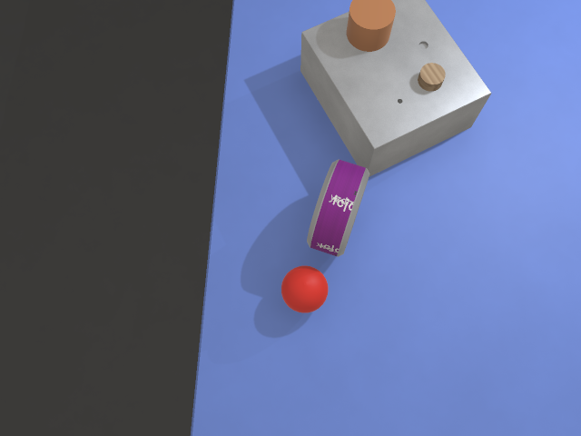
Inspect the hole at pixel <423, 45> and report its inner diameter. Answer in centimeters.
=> 0.9 cm
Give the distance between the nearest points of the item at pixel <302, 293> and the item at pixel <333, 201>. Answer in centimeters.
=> 1.6 cm
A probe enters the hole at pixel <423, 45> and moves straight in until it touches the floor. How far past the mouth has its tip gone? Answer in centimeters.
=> 0.3 cm
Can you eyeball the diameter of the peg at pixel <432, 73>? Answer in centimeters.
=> 2.3 cm
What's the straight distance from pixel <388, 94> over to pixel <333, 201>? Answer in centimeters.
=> 12.6 cm
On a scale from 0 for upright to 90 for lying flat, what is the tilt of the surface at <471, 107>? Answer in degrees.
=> 1°
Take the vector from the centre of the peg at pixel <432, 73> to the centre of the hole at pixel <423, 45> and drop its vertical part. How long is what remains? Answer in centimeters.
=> 3.9 cm
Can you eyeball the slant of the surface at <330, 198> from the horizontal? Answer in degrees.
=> 13°
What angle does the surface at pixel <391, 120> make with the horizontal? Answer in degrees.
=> 0°
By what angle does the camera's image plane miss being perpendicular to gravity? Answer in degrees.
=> 19°
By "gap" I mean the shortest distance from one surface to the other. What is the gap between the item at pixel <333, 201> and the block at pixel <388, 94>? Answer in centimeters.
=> 1.3 cm
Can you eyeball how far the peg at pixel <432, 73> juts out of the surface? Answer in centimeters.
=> 1.2 cm
